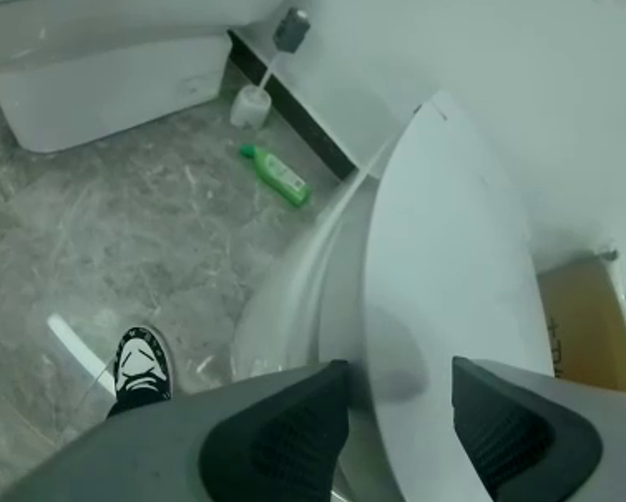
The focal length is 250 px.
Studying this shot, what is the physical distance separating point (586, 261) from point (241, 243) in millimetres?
1059

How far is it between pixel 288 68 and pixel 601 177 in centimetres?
102.4

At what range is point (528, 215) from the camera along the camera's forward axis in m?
0.574

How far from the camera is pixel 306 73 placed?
2.335ft

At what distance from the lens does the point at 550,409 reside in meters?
0.037

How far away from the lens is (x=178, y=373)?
1.572 ft

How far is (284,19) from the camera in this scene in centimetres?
49.7

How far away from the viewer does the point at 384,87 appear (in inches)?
23.96

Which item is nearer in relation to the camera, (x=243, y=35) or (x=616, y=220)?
(x=616, y=220)

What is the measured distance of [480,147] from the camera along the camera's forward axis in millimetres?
434

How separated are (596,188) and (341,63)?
0.845 meters

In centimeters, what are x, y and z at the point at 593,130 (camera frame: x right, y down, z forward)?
(67.5, -31.5, 32.8)

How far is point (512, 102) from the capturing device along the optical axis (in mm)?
431

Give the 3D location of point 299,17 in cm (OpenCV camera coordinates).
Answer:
(-7.2, -53.8, 47.4)

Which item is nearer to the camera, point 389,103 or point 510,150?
point 510,150

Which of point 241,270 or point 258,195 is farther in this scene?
point 258,195

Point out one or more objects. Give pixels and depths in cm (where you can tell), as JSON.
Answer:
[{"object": "lid", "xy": [447, 293]}, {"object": "green bottle", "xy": [281, 175], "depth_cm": 72.5}]

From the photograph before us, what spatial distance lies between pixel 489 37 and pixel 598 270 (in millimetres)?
769
